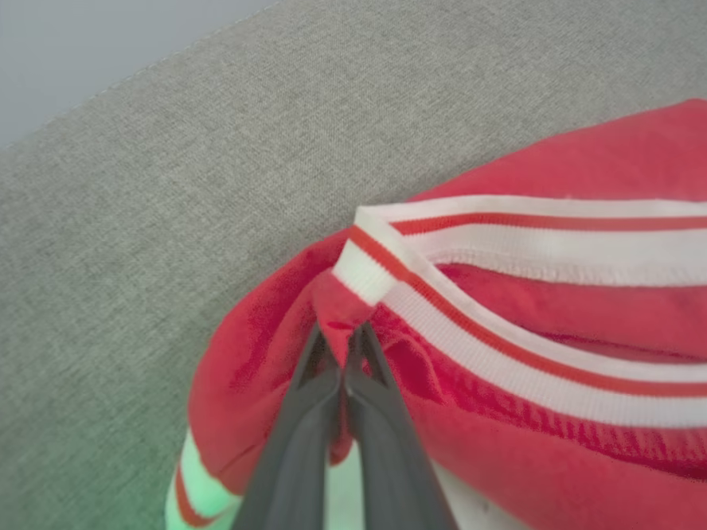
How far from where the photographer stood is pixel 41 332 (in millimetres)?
128

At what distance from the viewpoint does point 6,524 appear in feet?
0.350

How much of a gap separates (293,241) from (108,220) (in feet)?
0.230

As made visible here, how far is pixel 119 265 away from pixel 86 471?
0.068m

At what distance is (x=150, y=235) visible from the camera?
0.482 feet

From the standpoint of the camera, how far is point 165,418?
12.6 cm

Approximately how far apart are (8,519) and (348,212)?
148 mm

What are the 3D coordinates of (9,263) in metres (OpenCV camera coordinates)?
(-0.122, -0.001, 0.133)

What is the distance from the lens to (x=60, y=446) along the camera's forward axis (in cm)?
11.7

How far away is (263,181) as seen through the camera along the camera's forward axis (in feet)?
0.524

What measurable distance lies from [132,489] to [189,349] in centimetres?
4.4

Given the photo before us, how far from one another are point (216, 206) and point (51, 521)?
11.4cm

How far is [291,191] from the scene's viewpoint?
0.161m

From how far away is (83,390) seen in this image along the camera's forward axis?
0.124m

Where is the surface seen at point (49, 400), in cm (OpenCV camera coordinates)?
(-9.7, 4.3, 12.1)

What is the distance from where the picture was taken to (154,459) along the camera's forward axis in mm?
121

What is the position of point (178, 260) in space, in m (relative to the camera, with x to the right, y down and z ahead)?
(-0.066, -0.002, 0.146)
